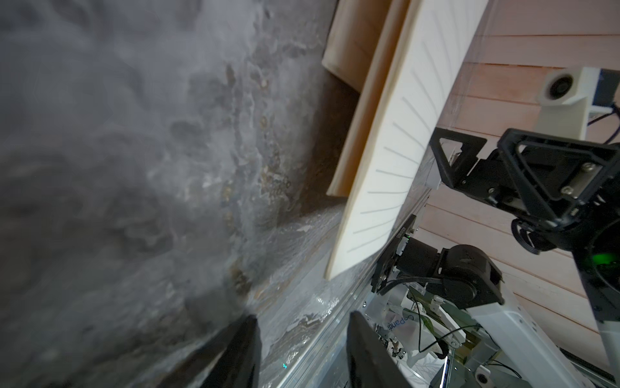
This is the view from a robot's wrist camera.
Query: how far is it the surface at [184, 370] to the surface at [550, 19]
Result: I get 73 centimeters.
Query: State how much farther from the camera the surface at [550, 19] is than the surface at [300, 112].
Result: by 35 centimeters
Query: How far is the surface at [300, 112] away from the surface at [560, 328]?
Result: Somewhere around 88 centimeters.
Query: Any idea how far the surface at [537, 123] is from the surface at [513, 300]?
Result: Around 25 centimeters, point to point.
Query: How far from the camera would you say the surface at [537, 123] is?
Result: Maybe 24 centimeters.
